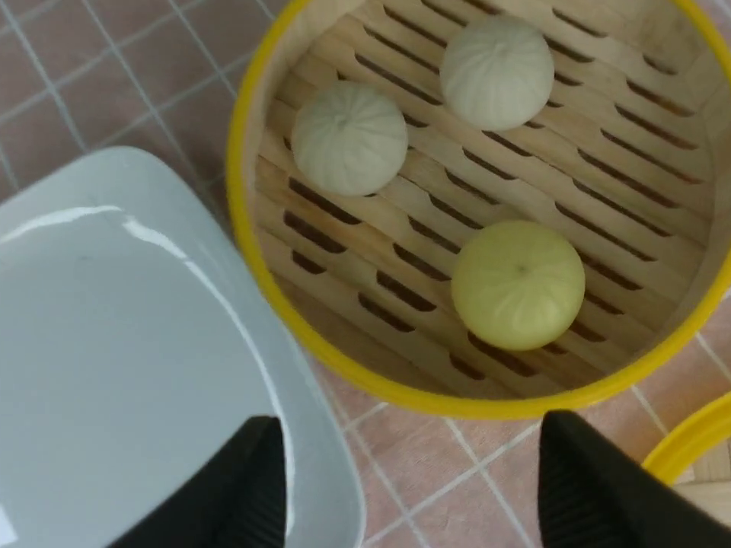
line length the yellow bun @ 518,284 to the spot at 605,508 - 18.4 cm
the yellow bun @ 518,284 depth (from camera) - 26.5 cm
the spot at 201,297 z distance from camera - 32.8 cm
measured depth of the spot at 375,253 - 31.1 cm
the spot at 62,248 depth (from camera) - 34.1 cm
